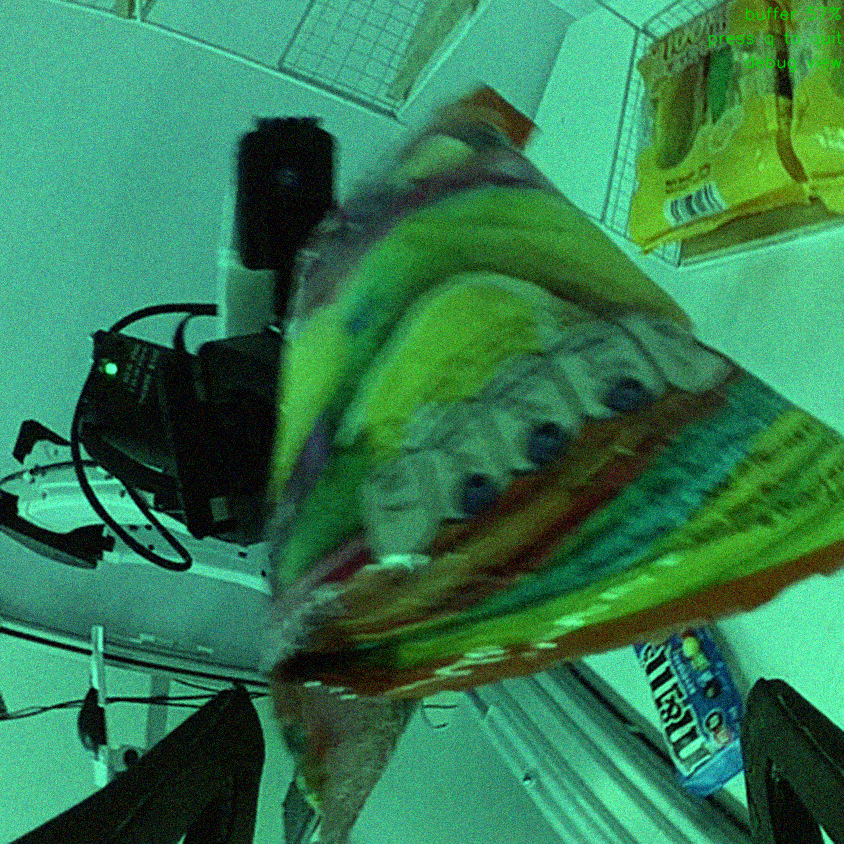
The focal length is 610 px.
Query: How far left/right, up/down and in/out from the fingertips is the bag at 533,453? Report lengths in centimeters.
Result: Right by 0.3 cm; up by 6.0 cm; back by 1.1 cm
